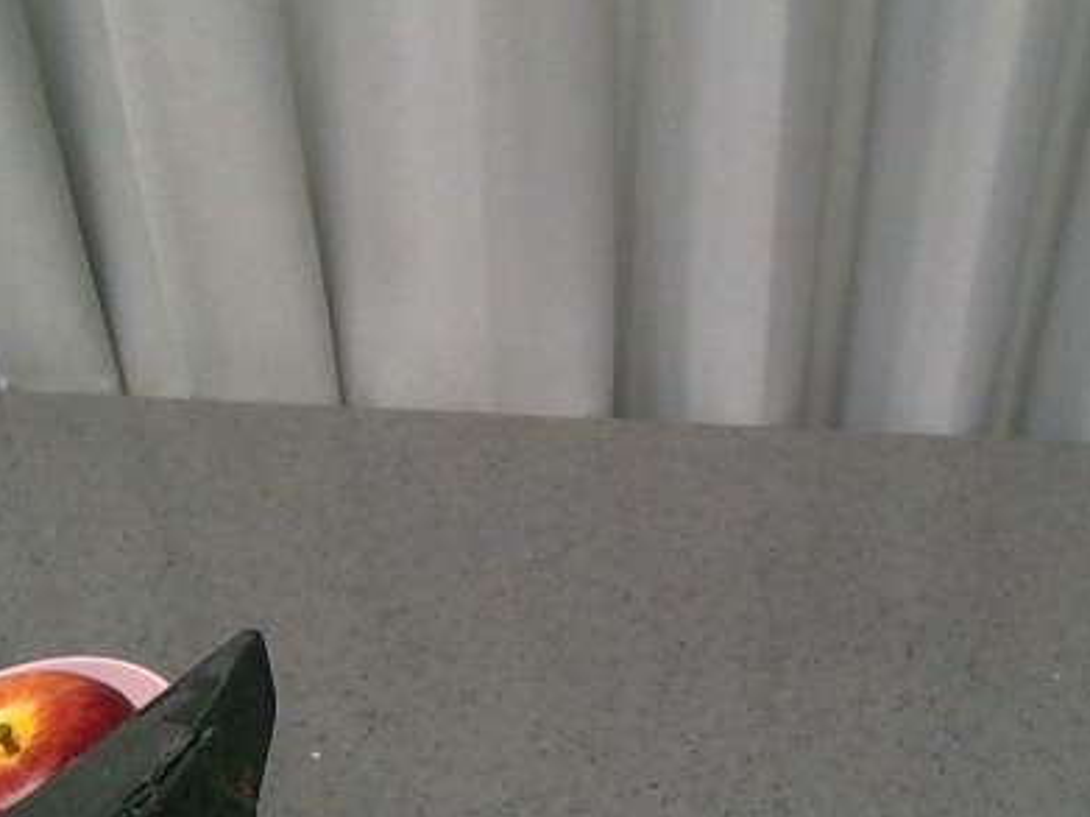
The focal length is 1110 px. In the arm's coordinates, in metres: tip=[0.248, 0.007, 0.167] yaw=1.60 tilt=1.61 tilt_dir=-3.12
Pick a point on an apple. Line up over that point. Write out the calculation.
Apple: at (29, 723)
Spot straight below the gripper: below the picture
Error right in the picture ~ -0.200 m
Error up in the picture ~ 0.188 m
Picture right, in the arm's axes = (cos(yaw), sin(yaw)) = (cos(1.60), sin(1.60)) = (-0.029, 1.000)
Picture up, in the arm's axes = (-sin(yaw), cos(yaw)) = (-1.000, -0.029)
Move = error right * picture right + error up * picture up = -0.200 * (-0.029, 1.000) + 0.188 * (-1.000, -0.029) = (-0.182, -0.205) m
Target = tip + move = (0.248, 0.007) + (-0.182, -0.205) = (0.066, -0.198) m
Length of the move = sqrt((-0.182)**2 + (-0.205)**2) = 0.274 m
Already lined up (within 0.02 m)? 0.274 >= 0.02, so no
